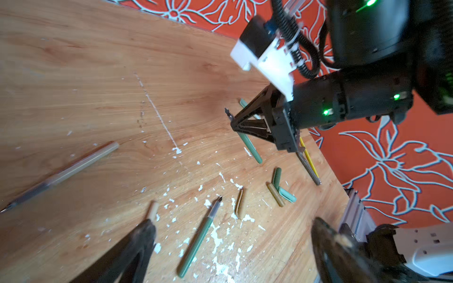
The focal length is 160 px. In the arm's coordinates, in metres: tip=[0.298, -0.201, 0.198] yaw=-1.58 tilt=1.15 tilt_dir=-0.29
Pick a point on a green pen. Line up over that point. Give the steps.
Green pen: pixel (200, 236)
Spot straight below the gripper: (157, 243)
Gap right in the picture ≈ 0.061 m
Gap up in the picture ≈ 0.011 m
Picture right, in the arm's axes = (cos(yaw), sin(yaw)) = (cos(-1.58), sin(-1.58)) = (-0.009, -1.000)
Picture up, in the arm's axes = (-sin(yaw), cos(yaw)) = (1.000, -0.009)
Move = gap right · picture right + gap up · picture up = 0.061 · (-0.009, -1.000) + 0.011 · (1.000, -0.009) = (0.010, -0.061) m
New position = tip + move = (0.298, -0.201) + (0.010, -0.061) = (0.308, -0.262) m
Length of the move = √(0.010² + (-0.061)²) = 0.062 m
Already lined up (within 0.02 m)? 0.062 ≥ 0.02, so no
